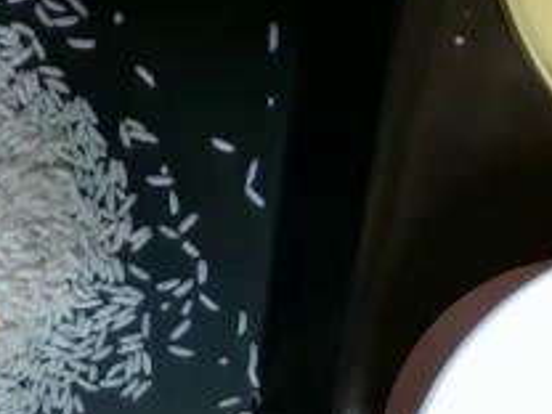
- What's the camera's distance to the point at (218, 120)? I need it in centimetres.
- Approx. 21.9 centimetres.
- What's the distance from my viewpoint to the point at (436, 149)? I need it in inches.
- Approx. 9.1 inches.
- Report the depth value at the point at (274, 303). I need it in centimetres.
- Approx. 22.3 centimetres.
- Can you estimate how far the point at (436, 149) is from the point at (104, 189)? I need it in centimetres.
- Approx. 8.6 centimetres.
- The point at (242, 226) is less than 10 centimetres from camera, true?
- Nope.
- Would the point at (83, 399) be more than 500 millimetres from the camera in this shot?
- Nope.
